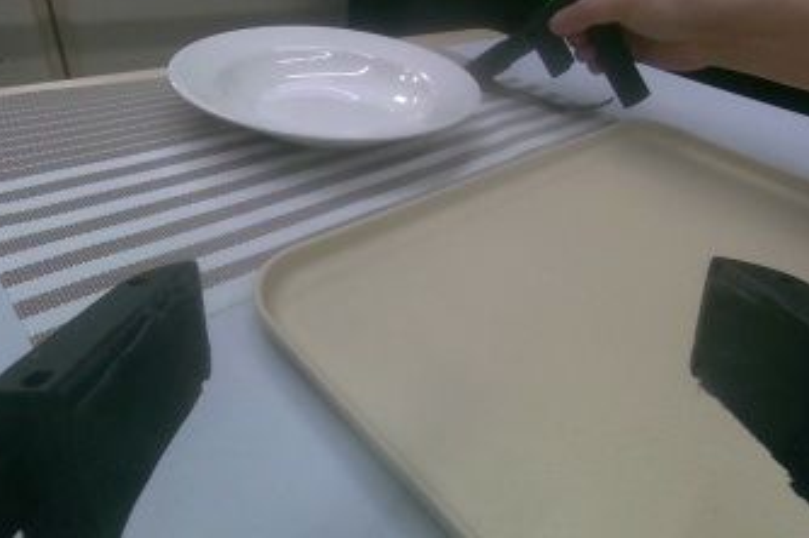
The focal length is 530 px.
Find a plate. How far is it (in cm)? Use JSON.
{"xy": [323, 86], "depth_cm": 42.0}
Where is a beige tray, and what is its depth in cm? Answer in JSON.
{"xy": [485, 316], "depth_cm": 23.5}
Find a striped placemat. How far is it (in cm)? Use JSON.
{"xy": [112, 185], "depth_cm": 28.4}
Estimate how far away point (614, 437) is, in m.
0.191
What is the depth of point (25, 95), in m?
0.360
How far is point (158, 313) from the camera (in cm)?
7.7
